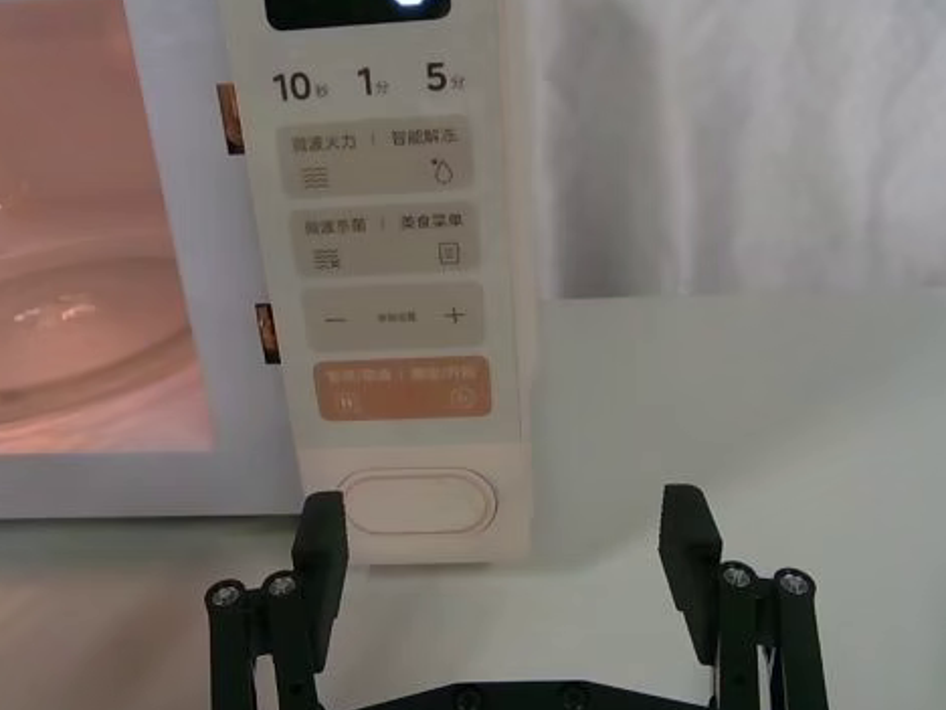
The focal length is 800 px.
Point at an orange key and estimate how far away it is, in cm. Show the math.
Position in the image: (401, 391)
Edges: (316, 392), (490, 385)
Size in pixels = √((490 - 316)² + (392 - 385)²) = 174 px
Real size ≈ 5.9 cm
Depth = focal length × real size / size in pixels = 800 × 5.9 / 174 = 27.1 cm
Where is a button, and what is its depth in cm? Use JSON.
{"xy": [419, 504], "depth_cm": 28.5}
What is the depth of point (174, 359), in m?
0.380
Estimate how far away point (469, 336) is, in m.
0.259
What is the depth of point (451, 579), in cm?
30.5
